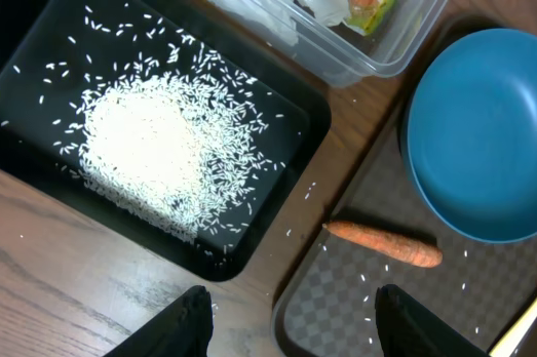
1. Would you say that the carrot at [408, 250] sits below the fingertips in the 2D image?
No.
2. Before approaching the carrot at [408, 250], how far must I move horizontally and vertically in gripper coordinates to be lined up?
To center the carrot at [408, 250] on the tool axis, the gripper moves 114 mm to the right and 128 mm down.
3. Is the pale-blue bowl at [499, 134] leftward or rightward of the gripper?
Should be right.
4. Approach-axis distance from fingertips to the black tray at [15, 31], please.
About 228 mm.
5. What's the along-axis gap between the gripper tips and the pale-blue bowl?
I'd say 281 mm.
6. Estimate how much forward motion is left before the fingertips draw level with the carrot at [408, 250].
It's 193 mm.
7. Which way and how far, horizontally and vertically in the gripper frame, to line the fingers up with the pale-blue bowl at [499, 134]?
The gripper should go 229 mm to the right and 38 mm down.
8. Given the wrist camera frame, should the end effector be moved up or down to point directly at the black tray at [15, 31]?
Needs to go up.
